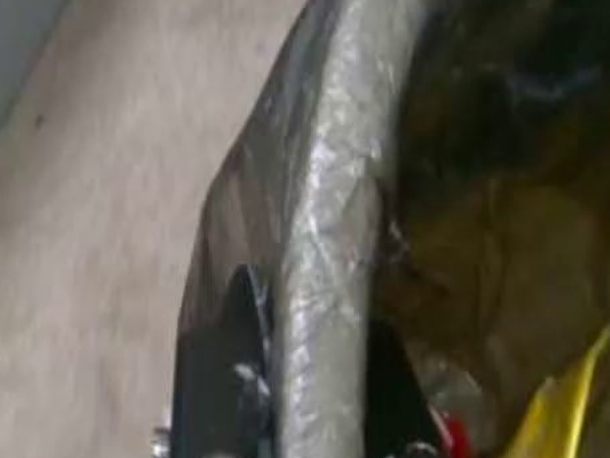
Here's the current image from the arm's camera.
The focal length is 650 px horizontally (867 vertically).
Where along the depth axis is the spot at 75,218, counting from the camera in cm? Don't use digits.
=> fifty-six centimetres
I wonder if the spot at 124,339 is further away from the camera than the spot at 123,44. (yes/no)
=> no
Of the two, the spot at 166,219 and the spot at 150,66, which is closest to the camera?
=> the spot at 166,219
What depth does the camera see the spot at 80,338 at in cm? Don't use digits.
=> forty-eight centimetres
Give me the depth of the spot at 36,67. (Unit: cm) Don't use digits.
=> sixty-seven centimetres
